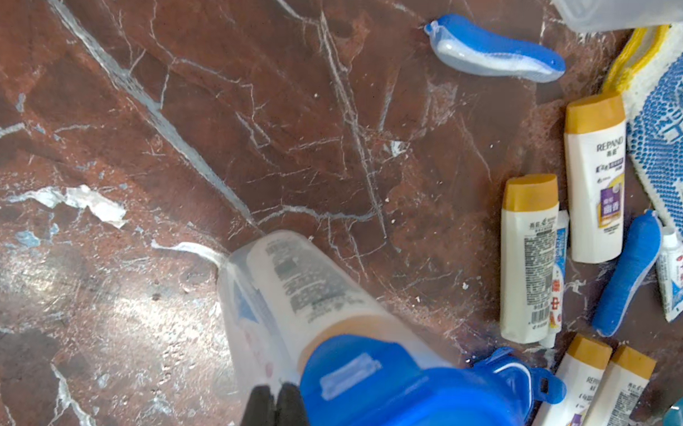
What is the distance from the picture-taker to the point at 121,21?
164 millimetres

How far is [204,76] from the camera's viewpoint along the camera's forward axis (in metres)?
0.189

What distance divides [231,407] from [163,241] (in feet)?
0.394

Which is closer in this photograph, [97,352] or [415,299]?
[97,352]

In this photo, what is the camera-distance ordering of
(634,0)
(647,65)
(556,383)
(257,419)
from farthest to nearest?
(556,383) → (647,65) → (634,0) → (257,419)

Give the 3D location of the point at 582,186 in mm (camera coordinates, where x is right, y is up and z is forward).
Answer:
(173, 19, 314)

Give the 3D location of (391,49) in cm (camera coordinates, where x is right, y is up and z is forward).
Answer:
(2.9, 9.4, 23.5)

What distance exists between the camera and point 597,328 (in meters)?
0.388

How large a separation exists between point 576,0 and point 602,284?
0.789 ft

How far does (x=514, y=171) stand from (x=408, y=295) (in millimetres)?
117

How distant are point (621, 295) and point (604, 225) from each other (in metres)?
0.093

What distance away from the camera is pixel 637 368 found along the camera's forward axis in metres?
0.406

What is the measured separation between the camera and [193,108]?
190mm

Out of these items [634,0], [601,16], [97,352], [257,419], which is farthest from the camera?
[601,16]

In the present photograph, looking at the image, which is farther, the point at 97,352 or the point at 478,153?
the point at 478,153

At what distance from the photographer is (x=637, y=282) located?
381 millimetres

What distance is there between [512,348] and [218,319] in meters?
0.258

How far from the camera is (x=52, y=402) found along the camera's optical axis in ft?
0.638

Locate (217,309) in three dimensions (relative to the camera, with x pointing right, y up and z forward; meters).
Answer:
(-0.078, -0.056, 0.226)

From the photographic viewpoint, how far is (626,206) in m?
0.375

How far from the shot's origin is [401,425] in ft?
0.331

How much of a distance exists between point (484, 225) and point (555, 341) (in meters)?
0.148

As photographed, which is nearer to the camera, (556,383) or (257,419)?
(257,419)
